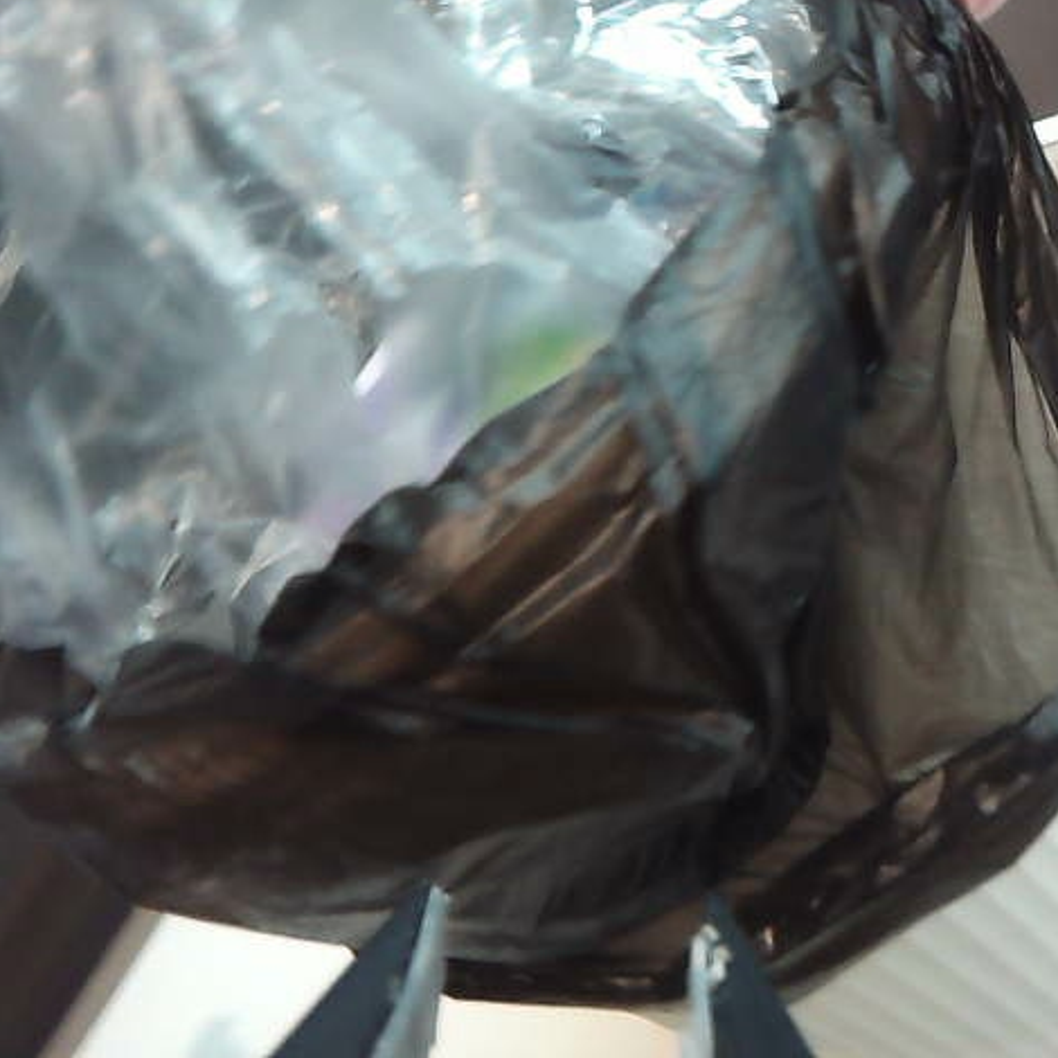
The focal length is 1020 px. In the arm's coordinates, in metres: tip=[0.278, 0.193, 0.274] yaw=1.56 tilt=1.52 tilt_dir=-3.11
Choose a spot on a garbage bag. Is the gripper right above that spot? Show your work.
Garbage bag: at (777, 613)
Spot straight below the gripper: below the image
Offset right in the image ≈ 0.017 m
Offset up in the image ≈ 0.043 m
Image right, in the arm's axes = (cos(yaw), sin(yaw)) = (cos(1.56), sin(1.56)) = (0.011, 1.000)
Image up, in the arm's axes = (-sin(yaw), cos(yaw)) = (-1.000, 0.011)
Move = offset right × image right + offset up × image up = 0.017 × (0.011, 1.000) + 0.043 × (-1.000, 0.011) = (-0.043, 0.017) m
New position = tip + move = (0.278, 0.193) + (-0.043, 0.017) = (0.235, 0.210) m
Length of the move = √((-0.043)² + 0.017²) = 0.046 m
Lined up (within 0.02 m)? 0.046 ≥ 0.02, so no
